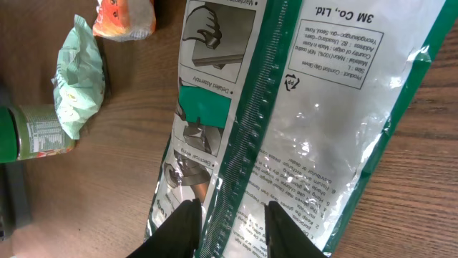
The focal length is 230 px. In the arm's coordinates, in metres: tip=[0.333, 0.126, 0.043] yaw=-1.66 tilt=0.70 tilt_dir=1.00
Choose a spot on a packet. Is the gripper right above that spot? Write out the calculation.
Packet: at (124, 24)
Where the gripper would land: (270, 185)
Offset right in the picture: about -0.101 m
Offset up in the picture: about 0.097 m
Picture right, in the arm's axes = (cos(yaw), sin(yaw)) = (cos(-1.66), sin(-1.66)) = (-0.089, -0.996)
Picture up, in the arm's axes = (-sin(yaw), cos(yaw)) = (0.996, -0.089)
Move = offset right * picture right + offset up * picture up = -0.101 * (-0.089, -0.996) + 0.097 * (0.996, -0.089) = (0.106, 0.092) m
New position = tip + move = (0.333, 0.126) + (0.106, 0.092) = (0.439, 0.218) m
Length of the move = sqrt(0.106^2 + 0.092^2) = 0.140 m
Lined up (within 0.02 m)? 0.140 >= 0.02, so no
